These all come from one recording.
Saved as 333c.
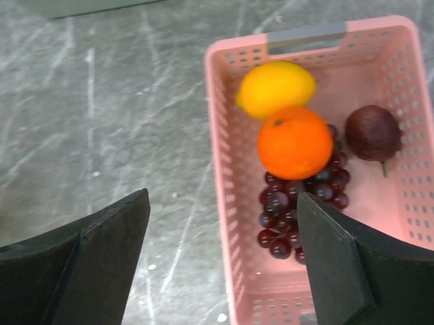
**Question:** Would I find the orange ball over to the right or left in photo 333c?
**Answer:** right

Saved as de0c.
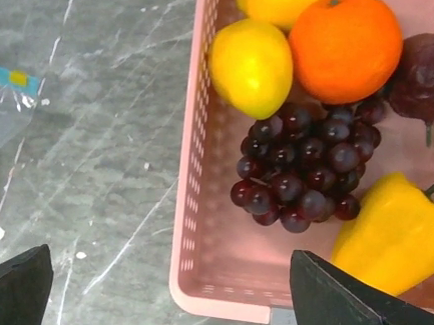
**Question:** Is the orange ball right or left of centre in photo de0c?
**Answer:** right

